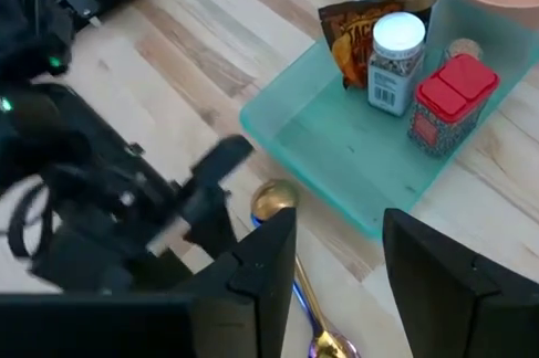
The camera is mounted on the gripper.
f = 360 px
If a laser pointer held at the seasoning packet at x=349, y=17 put its dot on the red-lidded jar at x=453, y=94, in which direction across the image was it shining, right or left?
A: left
B: right
B: right
If someone accidentally deleted half the image and the white-lidded jar at x=398, y=30 survived, which half went, right or left?
A: right
B: left
B: left
Would a rightward swipe starting at the red-lidded jar at x=453, y=94, as seen by the camera, head toward the seasoning packet at x=349, y=17?
A: yes
B: no
B: no
Pulling the white-lidded jar at x=398, y=30 to centre it in the picture: is the trailing edge its right or left side?
A: right
B: left
A: right
